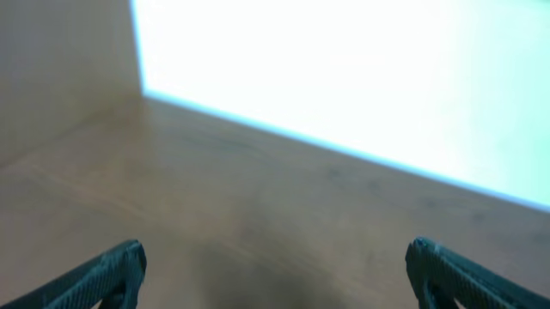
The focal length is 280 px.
pixel 392,225 depth value:
0.493m
farther item, pixel 34,99 vs pixel 387,161:
pixel 387,161
dist pixel 307,206 to pixel 387,161:
0.255m
distance pixel 34,99 to pixel 392,225:
0.684m
lens-to-pixel 164,173 distance:
0.511m
pixel 331,58 range from camera:
0.555m
pixel 294,58 → pixel 164,173 length:
0.343m
pixel 307,206 camera range:
0.498m
